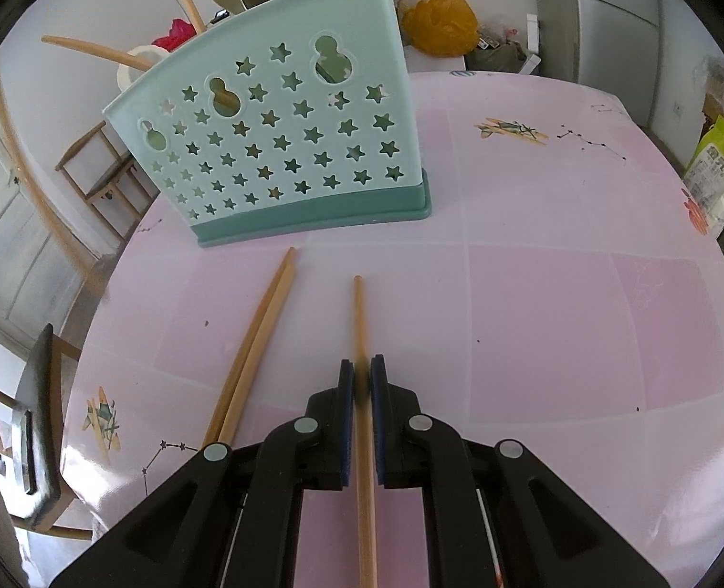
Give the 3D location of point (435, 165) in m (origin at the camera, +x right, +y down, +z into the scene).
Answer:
(0.056, -0.098, 0.206)

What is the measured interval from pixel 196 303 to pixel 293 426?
14.9cm

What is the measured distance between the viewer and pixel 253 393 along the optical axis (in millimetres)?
139

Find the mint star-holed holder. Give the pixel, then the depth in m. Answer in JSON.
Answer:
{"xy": [286, 143], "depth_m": 0.141}

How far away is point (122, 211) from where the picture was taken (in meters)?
1.29

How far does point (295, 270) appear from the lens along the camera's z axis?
17.7 cm

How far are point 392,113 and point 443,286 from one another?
9.2 cm

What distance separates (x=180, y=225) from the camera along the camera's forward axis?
252 mm

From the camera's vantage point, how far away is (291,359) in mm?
145

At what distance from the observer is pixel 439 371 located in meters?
0.12

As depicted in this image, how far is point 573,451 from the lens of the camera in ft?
0.29

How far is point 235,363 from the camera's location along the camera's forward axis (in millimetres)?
146

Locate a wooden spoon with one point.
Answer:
(94, 53)

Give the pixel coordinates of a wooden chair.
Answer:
(99, 172)

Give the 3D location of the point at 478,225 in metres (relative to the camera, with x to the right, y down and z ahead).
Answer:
(0.071, -0.042, 0.165)

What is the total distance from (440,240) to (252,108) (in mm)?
127

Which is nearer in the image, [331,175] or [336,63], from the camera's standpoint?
[336,63]

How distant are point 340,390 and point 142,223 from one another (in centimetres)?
35.9

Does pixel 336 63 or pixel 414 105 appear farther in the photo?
pixel 414 105

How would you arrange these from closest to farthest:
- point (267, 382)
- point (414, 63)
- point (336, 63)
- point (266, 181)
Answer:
point (336, 63)
point (267, 382)
point (266, 181)
point (414, 63)
